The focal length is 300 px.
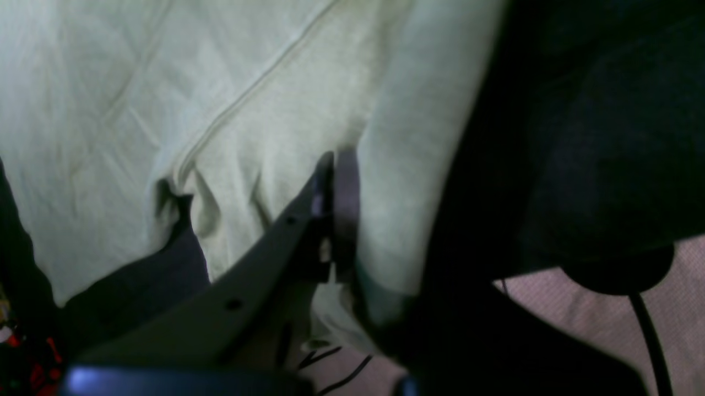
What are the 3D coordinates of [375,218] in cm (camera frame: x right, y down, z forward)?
(0.6, 0.6, 8.6)

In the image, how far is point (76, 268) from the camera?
327 millimetres

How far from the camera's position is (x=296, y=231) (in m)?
0.080

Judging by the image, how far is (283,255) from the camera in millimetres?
71

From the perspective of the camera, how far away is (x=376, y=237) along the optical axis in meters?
0.085

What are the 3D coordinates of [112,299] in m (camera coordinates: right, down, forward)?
(-0.243, 0.102, 0.301)

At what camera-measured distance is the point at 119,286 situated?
280mm

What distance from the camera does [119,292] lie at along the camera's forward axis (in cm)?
28.4

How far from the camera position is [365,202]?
8.9 cm

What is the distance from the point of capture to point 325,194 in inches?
3.68

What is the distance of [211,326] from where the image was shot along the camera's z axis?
5.1 cm

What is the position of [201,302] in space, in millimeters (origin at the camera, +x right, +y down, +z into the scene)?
(-29, 20, 58)
